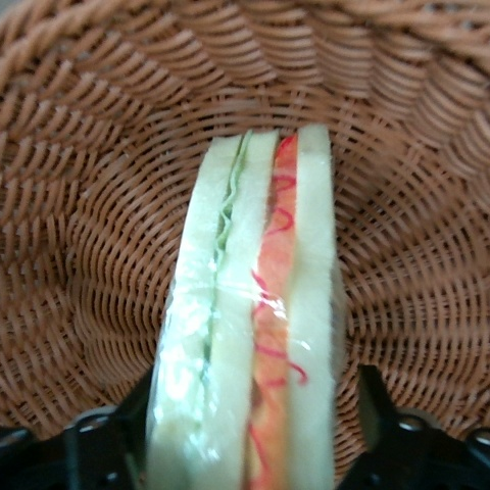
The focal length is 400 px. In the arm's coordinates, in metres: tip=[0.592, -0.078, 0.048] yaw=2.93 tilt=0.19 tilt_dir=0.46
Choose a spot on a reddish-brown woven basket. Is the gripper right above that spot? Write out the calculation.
Reddish-brown woven basket: pixel (458, 203)
Where the gripper would land: (283, 334)
Offset right in the image ≈ 0.077 m
Offset up in the image ≈ 0.067 m
Image right, in the arm's axes = (cos(yaw), sin(yaw)) = (cos(2.93), sin(2.93)) = (-0.978, 0.210)
Image up, in the arm's axes = (-sin(yaw), cos(yaw)) = (-0.210, -0.978)
Move = offset right × image right + offset up × image up = 0.077 × (-0.978, 0.210) + 0.067 × (-0.210, -0.978) = (-0.089, -0.049) m
Target = tip + move = (0.592, -0.078) + (-0.089, -0.049) = (0.503, -0.127) m
Length of the move = √((-0.089)² + (-0.049)²) = 0.102 m
Lined up (within 0.02 m)? 0.102 ≥ 0.02, so no
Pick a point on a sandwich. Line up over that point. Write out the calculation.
Sandwich: pixel (253, 316)
Where the gripper would land: (283, 334)
Offset right in the image ≈ 0.006 m (measured parallel to the ground, though from here the point appears left of the landing spot)
Offset up in the image ≈ 0.045 m
Image right, in the arm's axes = (cos(yaw), sin(yaw)) = (cos(2.93), sin(2.93)) = (-0.978, 0.210)
Image up, in the arm's axes = (-sin(yaw), cos(yaw)) = (-0.210, -0.978)
Move = offset right × image right + offset up × image up = 0.006 × (-0.978, 0.210) + 0.045 × (-0.210, -0.978) = (-0.015, -0.043) m
Target = tip + move = (0.592, -0.078) + (-0.015, -0.043) = (0.577, -0.121) m
Length of the move = √((-0.015)² + (-0.043)²) = 0.046 m
Lined up already (within 0.02 m)? 0.046 ≥ 0.02, so no
